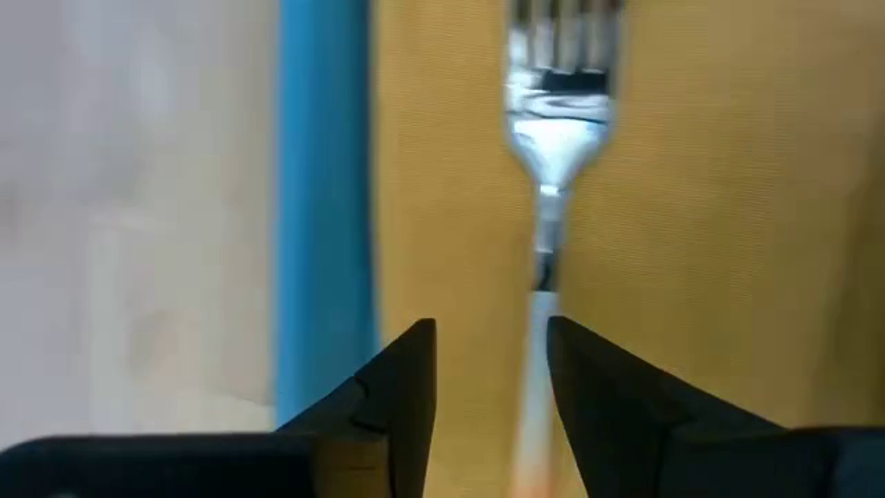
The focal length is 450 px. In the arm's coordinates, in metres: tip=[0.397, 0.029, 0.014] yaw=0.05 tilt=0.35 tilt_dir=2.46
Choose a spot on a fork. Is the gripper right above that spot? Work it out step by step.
Fork: at (556, 132)
Where the gripper would land: (497, 315)
Gap right in the image ~ 0.014 m
Gap up in the image ~ 0.049 m
Image right, in the arm's axes = (cos(yaw), sin(yaw)) = (cos(0.05), sin(0.05)) = (0.999, 0.050)
Image up, in the arm's axes = (-sin(yaw), cos(yaw)) = (-0.050, 0.999)
Move = gap right * image right + gap up * image up = 0.014 * (0.999, 0.050) + 0.049 * (-0.050, 0.999) = (0.012, 0.050) m
Target = tip + move = (0.397, 0.029) + (0.012, 0.050) = (0.409, 0.079) m
Length of the move = sqrt(0.012**2 + 0.050**2) = 0.051 m
Lined up (within 0.02 m)? 0.051 >= 0.02, so no
